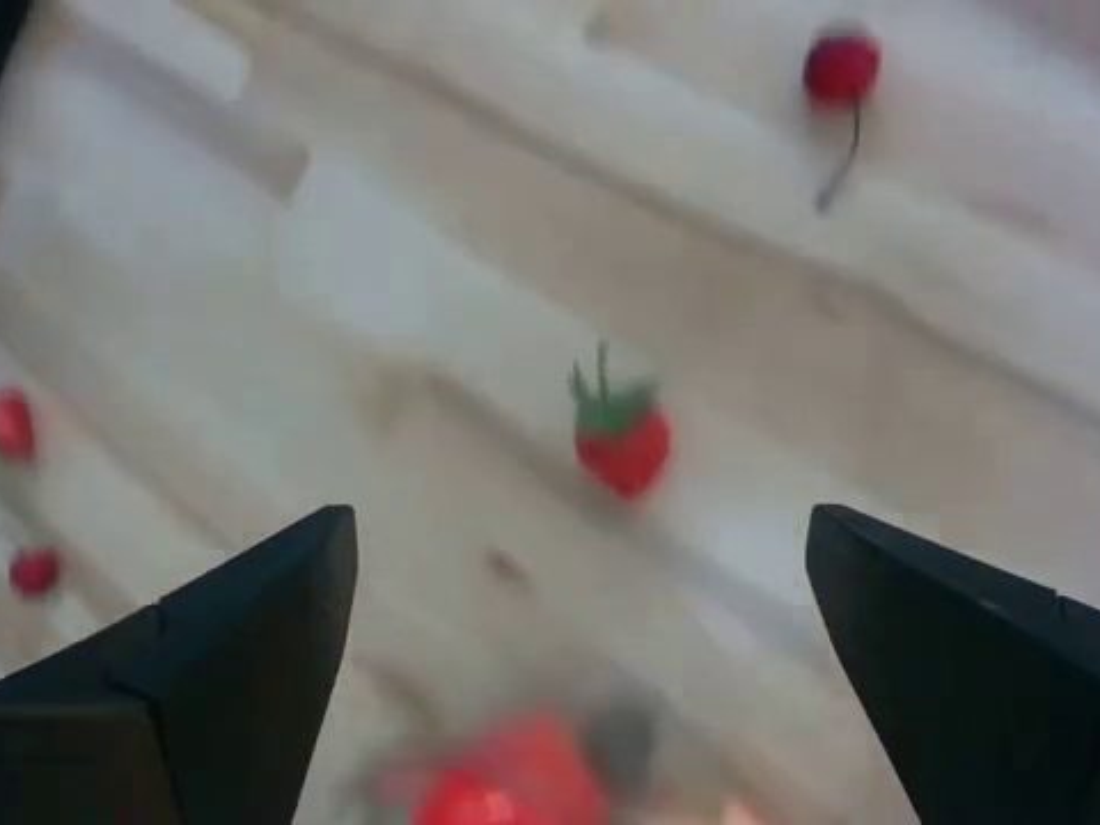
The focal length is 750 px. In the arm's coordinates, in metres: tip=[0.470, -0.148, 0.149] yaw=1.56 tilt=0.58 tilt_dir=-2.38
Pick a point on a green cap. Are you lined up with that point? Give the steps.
Green cap: pixel (613, 409)
Spot straight below the gripper: (755, 487)
Gap right in the picture ≈ -0.041 m
Gap up in the picture ≈ 0.026 m
Picture right, in the arm's axes = (cos(yaw), sin(yaw)) = (cos(1.56), sin(1.56)) = (0.011, 1.000)
Picture up, in the arm's axes = (-sin(yaw), cos(yaw)) = (-1.000, 0.011)
Move = gap right * picture right + gap up * picture up = -0.041 * (0.011, 1.000) + 0.026 * (-1.000, 0.011) = (-0.026, -0.041) m
New position = tip + move = (0.470, -0.148) + (-0.026, -0.041) = (0.444, -0.189) m
Length of the move = sqrt((-0.026)^2 + (-0.041)^2) = 0.049 m
Lined up (within 0.02 m)? 0.049 >= 0.02, so no
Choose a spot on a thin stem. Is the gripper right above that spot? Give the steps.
Thin stem: pixel (855, 152)
Spot straight below the gripper: (755, 487)
Gap right in the picture ≈ 0.033 m
Gap up in the picture ≈ 0.107 m
Picture right, in the arm's axes = (cos(yaw), sin(yaw)) = (cos(1.56), sin(1.56)) = (0.011, 1.000)
Picture up, in the arm's axes = (-sin(yaw), cos(yaw)) = (-1.000, 0.011)
Move = gap right * picture right + gap up * picture up = 0.033 * (0.011, 1.000) + 0.107 * (-1.000, 0.011) = (-0.107, 0.034) m
New position = tip + move = (0.470, -0.148) + (-0.107, 0.034) = (0.363, -0.114) m
Length of the move = sqrt((-0.107)^2 + 0.034^2) = 0.112 m
Lined up (within 0.02 m)? 0.112 >= 0.02, so no
